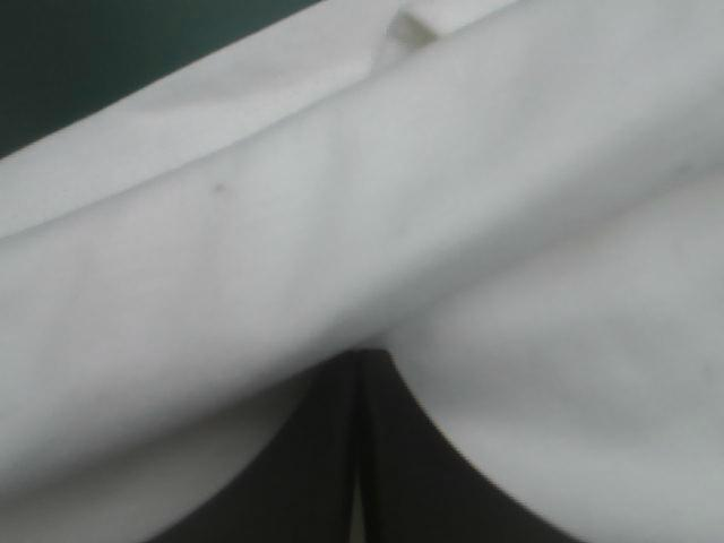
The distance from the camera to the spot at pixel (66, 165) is 5.1 in.
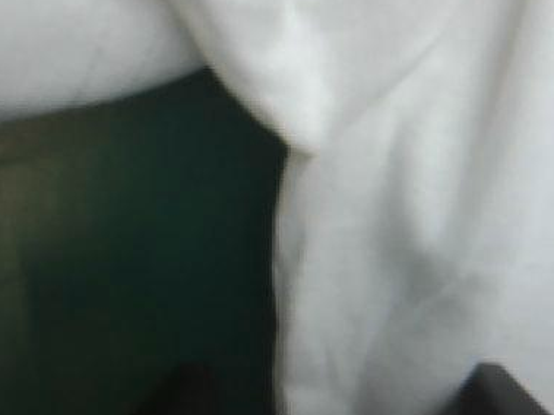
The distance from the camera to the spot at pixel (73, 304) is 4.6 in.
